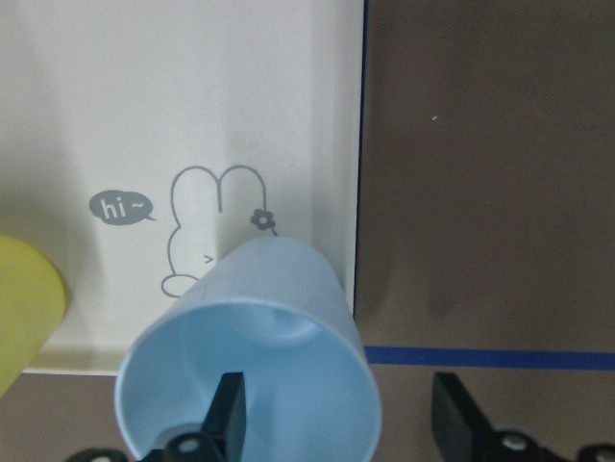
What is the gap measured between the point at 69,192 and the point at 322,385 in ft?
0.45

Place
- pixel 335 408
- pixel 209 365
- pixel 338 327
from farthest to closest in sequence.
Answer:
1. pixel 209 365
2. pixel 335 408
3. pixel 338 327

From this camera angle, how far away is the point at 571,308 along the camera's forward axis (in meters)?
0.21

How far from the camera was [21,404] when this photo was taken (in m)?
0.24

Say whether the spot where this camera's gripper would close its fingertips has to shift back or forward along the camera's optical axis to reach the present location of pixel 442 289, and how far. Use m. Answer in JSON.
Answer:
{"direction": "forward", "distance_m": 0.046}

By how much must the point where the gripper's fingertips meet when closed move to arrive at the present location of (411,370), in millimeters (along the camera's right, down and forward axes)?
(38, 11, 61)

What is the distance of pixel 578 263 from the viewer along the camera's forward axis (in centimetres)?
20.0

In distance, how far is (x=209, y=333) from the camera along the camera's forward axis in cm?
18.6

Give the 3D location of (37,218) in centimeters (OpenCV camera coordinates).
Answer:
(-12.2, -0.7, 20.0)

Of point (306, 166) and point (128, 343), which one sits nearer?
point (306, 166)

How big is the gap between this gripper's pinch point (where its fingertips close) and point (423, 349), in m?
0.07

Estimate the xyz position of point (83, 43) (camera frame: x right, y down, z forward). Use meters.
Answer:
(-0.090, -0.075, 0.176)

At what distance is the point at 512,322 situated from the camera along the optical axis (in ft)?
0.69

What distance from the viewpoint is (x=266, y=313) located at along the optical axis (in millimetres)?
208

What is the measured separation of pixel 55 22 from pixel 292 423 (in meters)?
0.18

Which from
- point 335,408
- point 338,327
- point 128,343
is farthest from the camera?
point 128,343

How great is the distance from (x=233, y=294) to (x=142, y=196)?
9.7 centimetres

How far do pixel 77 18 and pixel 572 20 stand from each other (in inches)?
7.50

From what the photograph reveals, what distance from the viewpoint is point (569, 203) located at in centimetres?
19.1

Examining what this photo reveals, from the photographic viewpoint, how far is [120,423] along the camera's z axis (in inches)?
5.10

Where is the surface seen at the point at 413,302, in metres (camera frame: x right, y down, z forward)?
(0.049, 0.033, 0.209)

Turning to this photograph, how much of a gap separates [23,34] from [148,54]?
0.163 ft

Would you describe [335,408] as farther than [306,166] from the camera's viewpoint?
No

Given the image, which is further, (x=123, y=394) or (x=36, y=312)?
(x=36, y=312)

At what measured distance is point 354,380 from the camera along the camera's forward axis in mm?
154

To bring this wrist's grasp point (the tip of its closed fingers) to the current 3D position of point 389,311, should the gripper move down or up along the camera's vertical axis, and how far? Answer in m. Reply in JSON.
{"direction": "up", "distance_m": 0.020}
